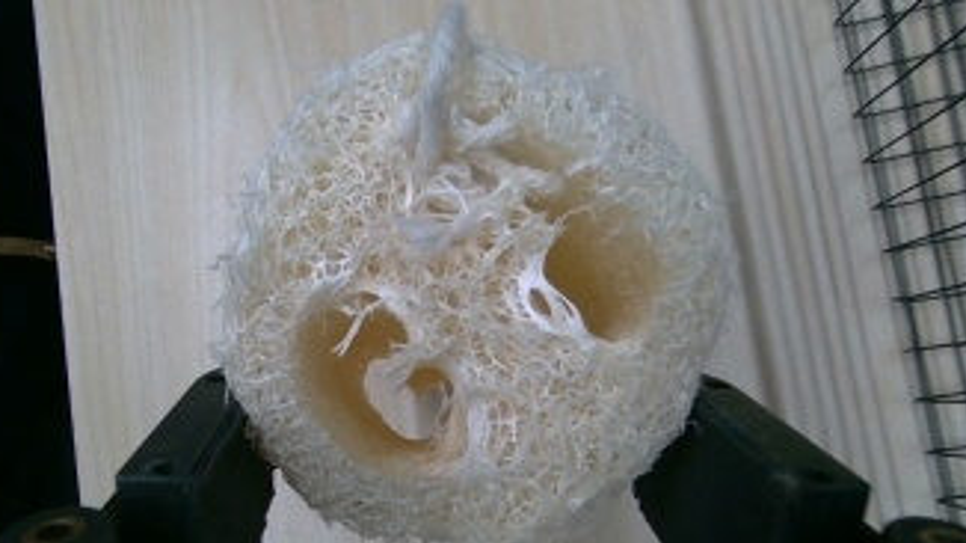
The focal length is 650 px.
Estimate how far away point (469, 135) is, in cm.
7.2
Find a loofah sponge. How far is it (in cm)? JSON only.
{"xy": [478, 289], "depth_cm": 7.3}
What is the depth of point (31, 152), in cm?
33.1
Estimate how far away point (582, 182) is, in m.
0.073
